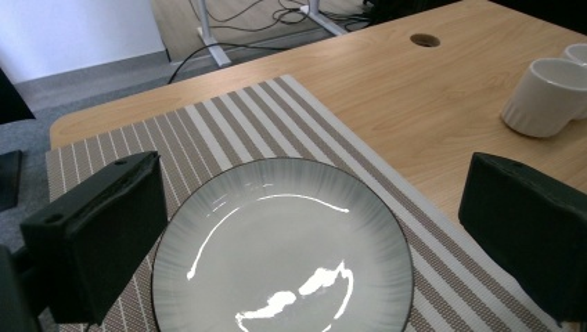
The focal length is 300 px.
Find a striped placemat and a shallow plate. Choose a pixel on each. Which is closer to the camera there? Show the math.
Striped placemat: at (266, 121), depth ≈ 35.4 cm
Shallow plate: at (284, 259), depth ≈ 23.7 cm
Depths: 23.7 < 35.4
Closer to the camera: shallow plate
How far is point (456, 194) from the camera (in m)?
0.285
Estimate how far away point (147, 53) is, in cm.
153.8
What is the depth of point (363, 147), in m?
0.326
